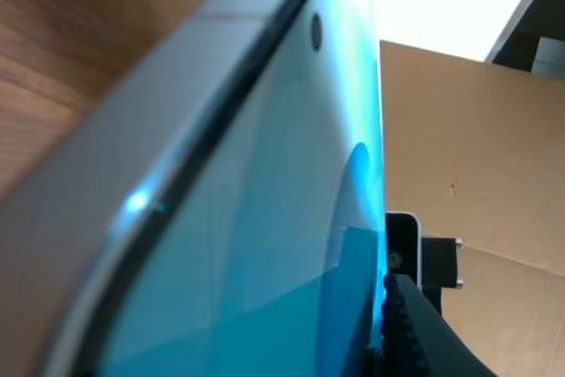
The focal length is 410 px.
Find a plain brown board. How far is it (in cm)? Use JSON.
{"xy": [528, 155], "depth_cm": 90.2}
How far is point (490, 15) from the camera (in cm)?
73.5
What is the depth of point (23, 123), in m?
0.287
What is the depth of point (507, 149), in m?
0.913
